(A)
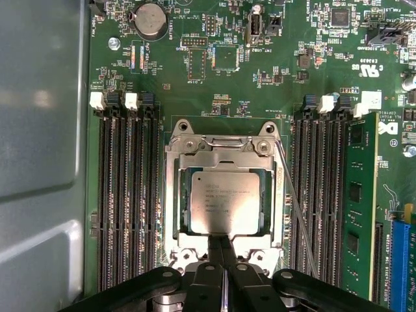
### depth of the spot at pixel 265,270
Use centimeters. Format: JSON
{"estimate_cm": 17.0}

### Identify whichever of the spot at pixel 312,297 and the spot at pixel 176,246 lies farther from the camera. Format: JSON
{"estimate": "spot at pixel 176,246"}

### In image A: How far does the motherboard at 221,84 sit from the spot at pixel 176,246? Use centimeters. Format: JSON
{"estimate_cm": 11.1}

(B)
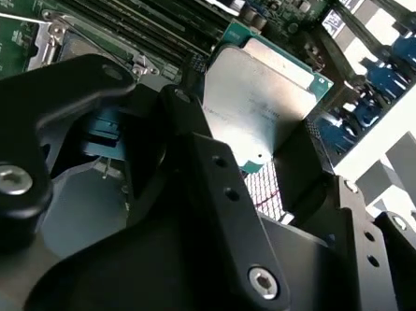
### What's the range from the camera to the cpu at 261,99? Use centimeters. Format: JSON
{"estimate_cm": 14.9}

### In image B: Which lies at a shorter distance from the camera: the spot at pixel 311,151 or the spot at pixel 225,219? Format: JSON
{"estimate": "spot at pixel 225,219"}

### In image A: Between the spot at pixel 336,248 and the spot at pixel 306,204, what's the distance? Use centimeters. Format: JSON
{"estimate_cm": 3.5}

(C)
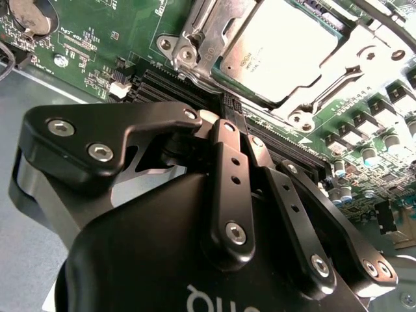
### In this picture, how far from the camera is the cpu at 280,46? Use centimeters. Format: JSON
{"estimate_cm": 11.7}

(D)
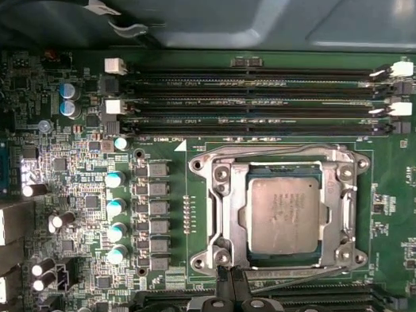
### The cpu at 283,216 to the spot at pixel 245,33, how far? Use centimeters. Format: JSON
{"estimate_cm": 10.0}

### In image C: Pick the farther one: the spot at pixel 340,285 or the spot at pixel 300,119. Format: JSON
{"estimate": "spot at pixel 300,119"}

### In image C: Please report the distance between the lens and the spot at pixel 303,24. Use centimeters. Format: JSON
{"estimate_cm": 10.8}

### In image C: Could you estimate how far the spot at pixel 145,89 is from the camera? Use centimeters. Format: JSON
{"estimate_cm": 15.5}

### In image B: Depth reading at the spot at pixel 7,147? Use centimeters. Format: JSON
{"estimate_cm": 7.0}

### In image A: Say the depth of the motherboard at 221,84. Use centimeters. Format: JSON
{"estimate_cm": 17.0}

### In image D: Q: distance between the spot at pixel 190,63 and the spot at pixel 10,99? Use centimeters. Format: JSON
{"estimate_cm": 10.1}

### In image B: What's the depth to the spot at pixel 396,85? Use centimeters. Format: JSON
{"estimate_cm": 19.9}

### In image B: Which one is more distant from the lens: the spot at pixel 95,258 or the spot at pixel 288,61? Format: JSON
{"estimate": "spot at pixel 288,61"}

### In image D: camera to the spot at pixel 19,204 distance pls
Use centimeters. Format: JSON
{"estimate_cm": 16.2}

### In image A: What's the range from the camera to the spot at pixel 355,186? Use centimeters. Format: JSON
{"estimate_cm": 15.3}

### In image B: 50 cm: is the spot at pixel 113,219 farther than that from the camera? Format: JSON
{"estimate": false}

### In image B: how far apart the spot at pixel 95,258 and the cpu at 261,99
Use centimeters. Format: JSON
{"estimate_cm": 10.2}

